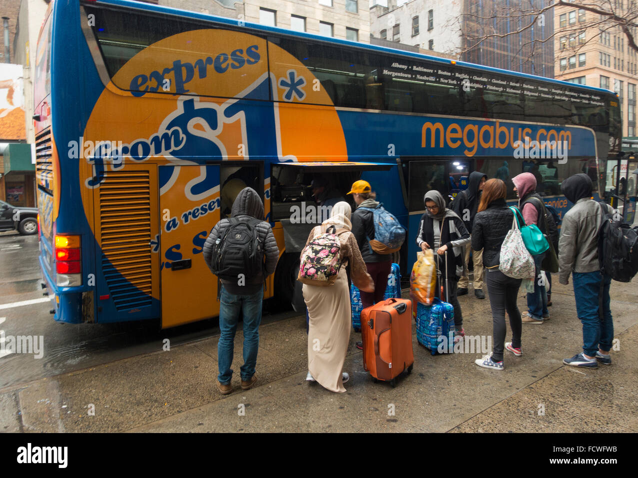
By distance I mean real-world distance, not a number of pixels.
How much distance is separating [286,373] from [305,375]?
0.68ft

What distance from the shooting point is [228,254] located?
3.89 meters

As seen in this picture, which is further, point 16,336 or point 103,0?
point 16,336

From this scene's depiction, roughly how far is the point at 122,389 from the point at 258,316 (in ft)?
4.93

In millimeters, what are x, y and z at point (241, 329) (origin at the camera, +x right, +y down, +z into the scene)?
(-1047, 1226, 6218)

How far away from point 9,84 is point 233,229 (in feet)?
101

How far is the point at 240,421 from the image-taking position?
3704 mm

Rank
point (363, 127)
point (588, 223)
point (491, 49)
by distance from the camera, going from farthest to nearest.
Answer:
point (491, 49)
point (363, 127)
point (588, 223)

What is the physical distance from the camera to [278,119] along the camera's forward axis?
6131mm

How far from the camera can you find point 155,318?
6.14m

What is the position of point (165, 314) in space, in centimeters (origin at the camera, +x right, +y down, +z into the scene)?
(-182, 90, 545)

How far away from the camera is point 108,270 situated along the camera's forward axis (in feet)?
16.7

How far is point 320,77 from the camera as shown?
648 centimetres

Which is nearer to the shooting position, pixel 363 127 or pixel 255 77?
pixel 255 77

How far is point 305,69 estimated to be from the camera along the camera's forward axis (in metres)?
6.33

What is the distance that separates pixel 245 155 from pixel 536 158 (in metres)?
7.05

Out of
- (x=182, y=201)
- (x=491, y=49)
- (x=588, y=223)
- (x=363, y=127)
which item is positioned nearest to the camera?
(x=588, y=223)

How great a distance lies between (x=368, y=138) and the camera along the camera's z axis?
278 inches

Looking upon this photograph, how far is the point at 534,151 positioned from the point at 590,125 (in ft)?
8.49

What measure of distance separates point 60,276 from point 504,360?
4828 mm

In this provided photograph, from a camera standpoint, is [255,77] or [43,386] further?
[255,77]

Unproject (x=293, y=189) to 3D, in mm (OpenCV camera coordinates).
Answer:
(-352, -696, 6397)

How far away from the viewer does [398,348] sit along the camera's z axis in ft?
14.1
